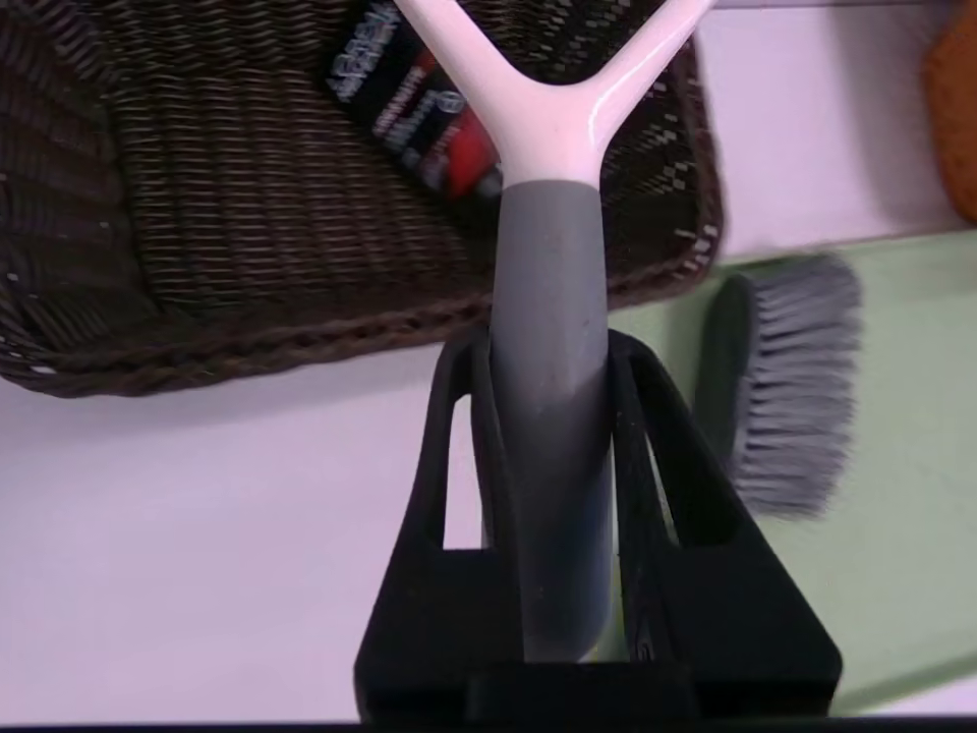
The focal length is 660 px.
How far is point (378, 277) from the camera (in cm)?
34.0
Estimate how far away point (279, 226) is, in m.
0.334
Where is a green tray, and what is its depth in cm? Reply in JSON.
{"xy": [954, 566], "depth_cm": 40.0}
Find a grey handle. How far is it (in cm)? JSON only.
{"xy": [552, 283], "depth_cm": 11.5}
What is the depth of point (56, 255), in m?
0.261
